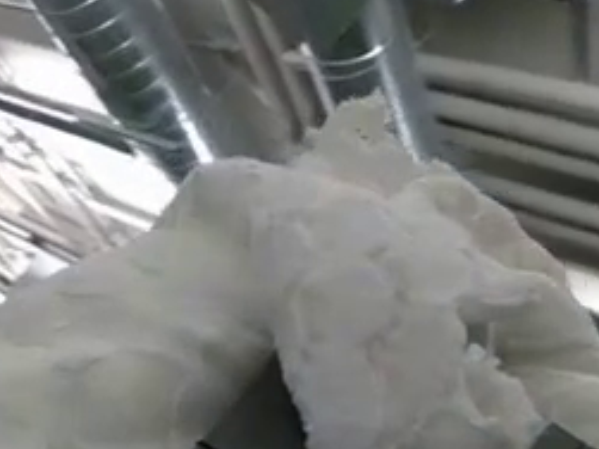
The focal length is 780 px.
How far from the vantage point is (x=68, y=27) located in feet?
8.530

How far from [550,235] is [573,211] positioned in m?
0.186

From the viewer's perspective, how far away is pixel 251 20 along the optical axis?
8.905 feet

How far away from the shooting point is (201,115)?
3086mm

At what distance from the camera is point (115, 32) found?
2642mm

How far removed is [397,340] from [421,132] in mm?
2298

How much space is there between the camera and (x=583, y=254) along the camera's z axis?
9.259ft

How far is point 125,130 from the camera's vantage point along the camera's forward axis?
3.057m

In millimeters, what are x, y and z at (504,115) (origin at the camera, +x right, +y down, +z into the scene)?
(647, -341, 2488)

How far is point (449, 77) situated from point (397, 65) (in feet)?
1.467

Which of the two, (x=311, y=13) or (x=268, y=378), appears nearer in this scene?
(x=268, y=378)

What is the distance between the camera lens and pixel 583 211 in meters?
2.642

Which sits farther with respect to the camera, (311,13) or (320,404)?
(311,13)

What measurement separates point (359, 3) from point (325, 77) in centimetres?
37.1

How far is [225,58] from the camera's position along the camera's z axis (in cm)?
299.3

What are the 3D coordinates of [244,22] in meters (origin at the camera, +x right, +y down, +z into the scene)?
(-0.192, -0.695, 2.717)

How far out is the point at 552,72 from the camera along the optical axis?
93.39 inches

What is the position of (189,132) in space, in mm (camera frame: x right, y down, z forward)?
(-438, -362, 3097)

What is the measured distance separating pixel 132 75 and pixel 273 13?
38.93 inches

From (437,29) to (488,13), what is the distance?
0.628ft
